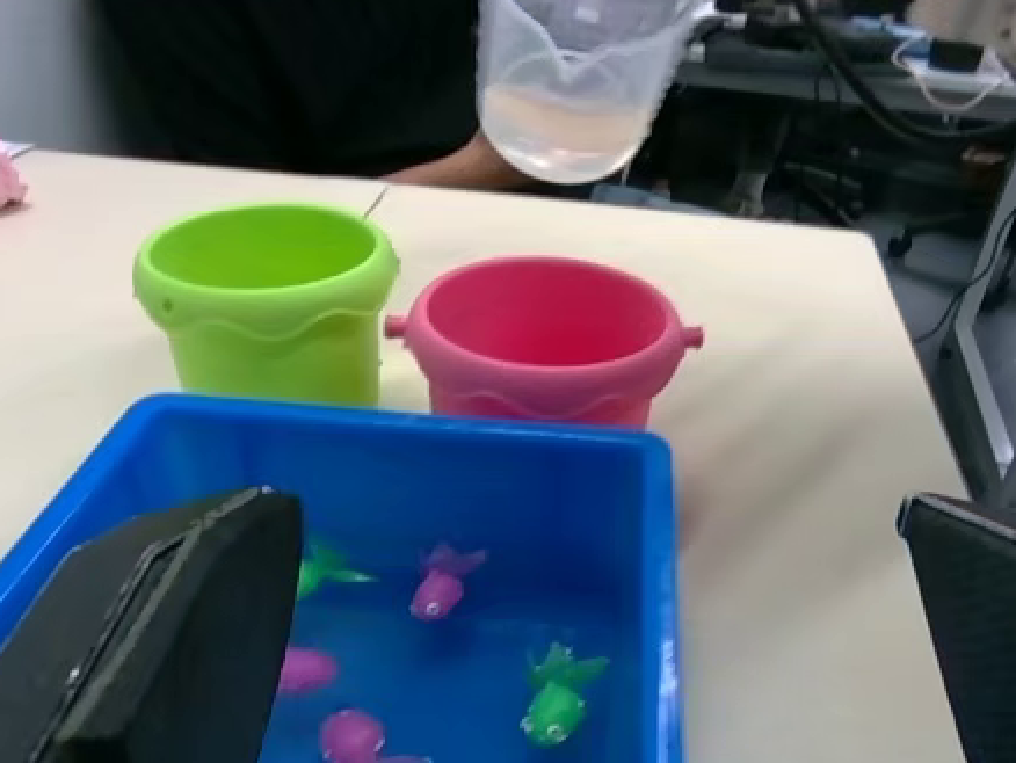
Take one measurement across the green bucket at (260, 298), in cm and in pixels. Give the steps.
Actual size ≈ 9.8 cm
Endpoints: (134, 288), (379, 309)
Apparent size = sqrt((379 - 134)^2 + (309 - 288)^2) = 246 px
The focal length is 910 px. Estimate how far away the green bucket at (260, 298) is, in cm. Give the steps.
Depth = focal length * actual size / apparent size = 910 * 9.8 / 246 = 36.3 cm
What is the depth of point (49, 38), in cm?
83.9
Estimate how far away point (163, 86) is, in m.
0.881
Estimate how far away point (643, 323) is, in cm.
38.1
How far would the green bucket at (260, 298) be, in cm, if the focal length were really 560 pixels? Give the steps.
Depth = focal length * actual size / apparent size = 560 * 9.8 / 246 = 22.3 cm
